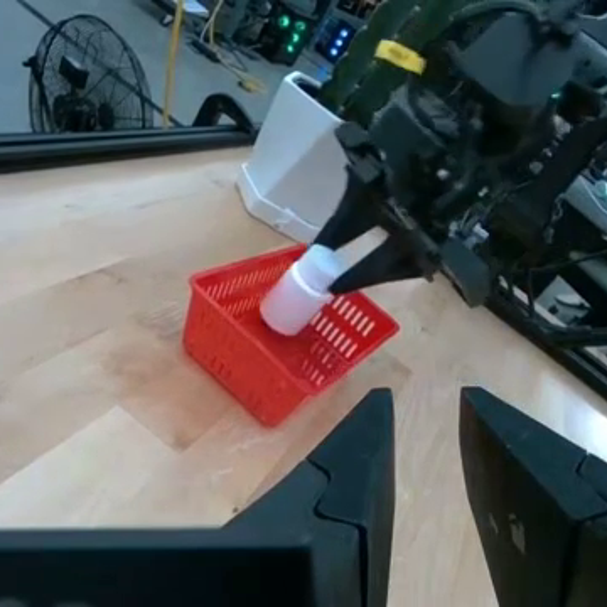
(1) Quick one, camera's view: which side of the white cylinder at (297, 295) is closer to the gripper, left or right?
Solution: right
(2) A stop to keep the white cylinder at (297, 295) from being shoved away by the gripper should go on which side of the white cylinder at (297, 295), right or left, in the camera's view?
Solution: left
